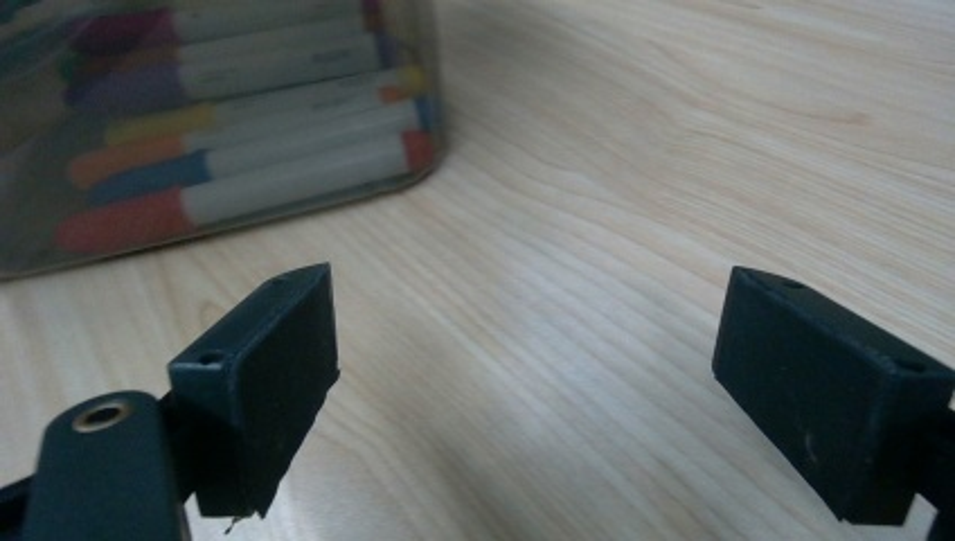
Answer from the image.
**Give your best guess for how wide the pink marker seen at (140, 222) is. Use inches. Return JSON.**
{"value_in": 0.6}

